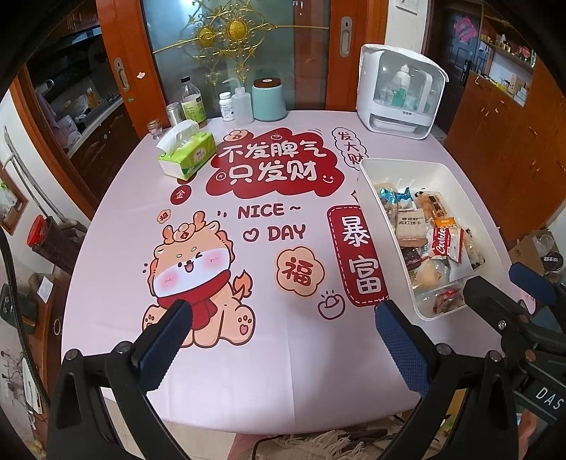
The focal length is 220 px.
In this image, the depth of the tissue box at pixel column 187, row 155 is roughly 453 millimeters.
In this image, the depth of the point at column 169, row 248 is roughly 390 millimeters.
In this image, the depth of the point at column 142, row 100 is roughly 571 millimeters.
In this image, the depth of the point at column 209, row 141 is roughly 501 millimeters.
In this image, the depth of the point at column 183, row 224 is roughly 420 millimeters.
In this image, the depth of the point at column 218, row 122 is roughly 655 millimeters.
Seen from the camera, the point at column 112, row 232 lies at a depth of 420 millimeters.
